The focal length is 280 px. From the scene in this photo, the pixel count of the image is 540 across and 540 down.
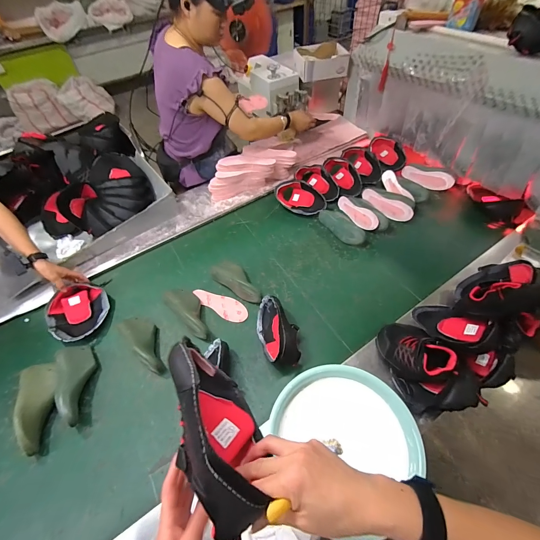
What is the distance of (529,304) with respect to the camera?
691 mm

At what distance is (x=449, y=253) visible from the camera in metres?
1.005

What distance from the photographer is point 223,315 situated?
93.5 centimetres

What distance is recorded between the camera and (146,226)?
114.9 centimetres

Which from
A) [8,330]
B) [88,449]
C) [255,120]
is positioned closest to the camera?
[88,449]

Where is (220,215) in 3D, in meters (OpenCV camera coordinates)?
(-0.210, -0.231, 1.215)

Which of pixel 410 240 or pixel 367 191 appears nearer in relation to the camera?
pixel 410 240

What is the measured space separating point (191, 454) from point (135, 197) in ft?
3.580

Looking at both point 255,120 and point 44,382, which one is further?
point 255,120

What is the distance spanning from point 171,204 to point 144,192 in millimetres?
121

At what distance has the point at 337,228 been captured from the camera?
1.124 meters

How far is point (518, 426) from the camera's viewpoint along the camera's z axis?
123.4cm

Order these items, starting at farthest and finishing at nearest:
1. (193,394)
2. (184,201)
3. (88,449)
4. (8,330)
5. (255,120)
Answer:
(184,201)
(255,120)
(8,330)
(88,449)
(193,394)

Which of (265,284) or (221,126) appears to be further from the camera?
(221,126)

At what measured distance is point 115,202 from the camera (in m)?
1.133

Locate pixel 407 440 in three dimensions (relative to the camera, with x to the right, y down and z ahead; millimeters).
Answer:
(284, 354, 590)

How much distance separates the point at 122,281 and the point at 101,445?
1.692 ft

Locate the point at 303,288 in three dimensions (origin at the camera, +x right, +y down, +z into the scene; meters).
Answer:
(0.114, 0.064, 0.979)

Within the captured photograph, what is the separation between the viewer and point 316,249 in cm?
107.7

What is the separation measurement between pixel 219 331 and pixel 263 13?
1.986 meters

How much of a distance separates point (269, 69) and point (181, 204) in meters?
0.769

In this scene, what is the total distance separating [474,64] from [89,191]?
1.471 m

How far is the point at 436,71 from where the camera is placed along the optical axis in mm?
1079
